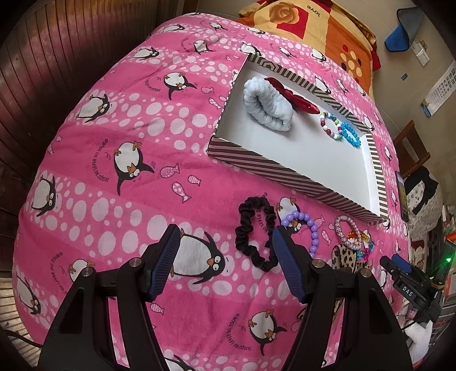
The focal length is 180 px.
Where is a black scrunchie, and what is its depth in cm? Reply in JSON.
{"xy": [252, 204], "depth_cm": 17.8}
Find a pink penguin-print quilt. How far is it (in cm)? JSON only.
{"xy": [127, 168], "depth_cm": 16.4}
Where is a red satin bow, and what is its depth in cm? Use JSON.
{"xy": [298, 102], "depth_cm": 24.2}
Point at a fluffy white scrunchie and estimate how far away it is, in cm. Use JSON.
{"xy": [265, 103], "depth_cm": 20.7}
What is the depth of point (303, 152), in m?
0.239
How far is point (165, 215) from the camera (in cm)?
16.0
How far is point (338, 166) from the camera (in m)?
0.259
